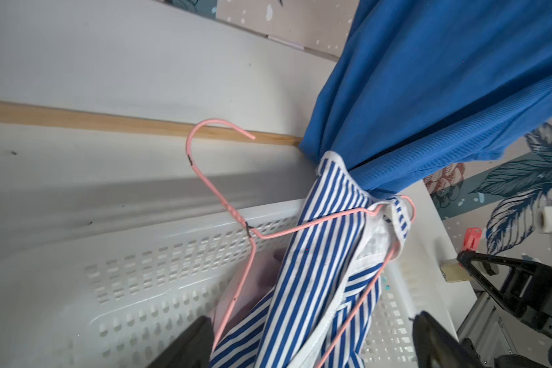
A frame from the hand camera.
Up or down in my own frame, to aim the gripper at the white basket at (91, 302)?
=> down
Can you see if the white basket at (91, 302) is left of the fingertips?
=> yep
